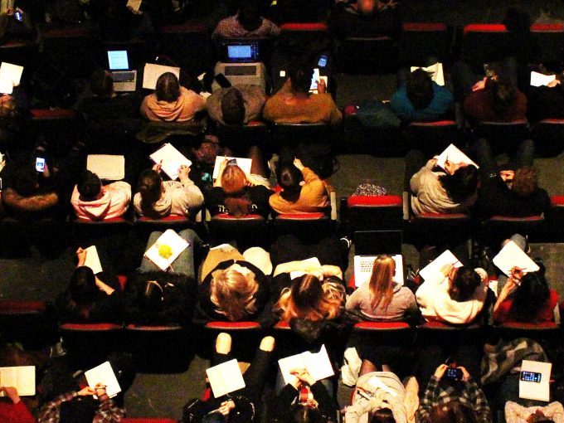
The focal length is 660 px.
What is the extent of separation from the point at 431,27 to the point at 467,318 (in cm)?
275

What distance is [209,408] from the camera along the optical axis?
4.39 metres

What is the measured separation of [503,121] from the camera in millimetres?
5425

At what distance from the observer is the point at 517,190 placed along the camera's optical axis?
484 centimetres

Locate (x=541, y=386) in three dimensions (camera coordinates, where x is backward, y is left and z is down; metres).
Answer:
(-4.44, -1.75, 1.18)

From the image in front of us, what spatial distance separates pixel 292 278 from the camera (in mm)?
4921

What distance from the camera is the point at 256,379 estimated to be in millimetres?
4603

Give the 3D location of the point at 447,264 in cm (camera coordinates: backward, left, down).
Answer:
(-498, -125, 40)

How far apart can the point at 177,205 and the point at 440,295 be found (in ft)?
6.93

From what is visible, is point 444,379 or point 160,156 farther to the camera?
point 160,156

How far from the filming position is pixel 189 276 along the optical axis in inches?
196

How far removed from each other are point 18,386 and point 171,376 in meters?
1.11

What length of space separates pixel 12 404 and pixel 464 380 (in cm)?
311

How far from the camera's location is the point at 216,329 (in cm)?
453

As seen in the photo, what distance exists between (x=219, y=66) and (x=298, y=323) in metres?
2.74

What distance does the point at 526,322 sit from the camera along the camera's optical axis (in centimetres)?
453

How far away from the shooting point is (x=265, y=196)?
5.15 meters

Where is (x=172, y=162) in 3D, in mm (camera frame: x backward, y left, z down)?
(-5634, 935, -420)

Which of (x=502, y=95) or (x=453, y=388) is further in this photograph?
(x=502, y=95)

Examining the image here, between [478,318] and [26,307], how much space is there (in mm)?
3165
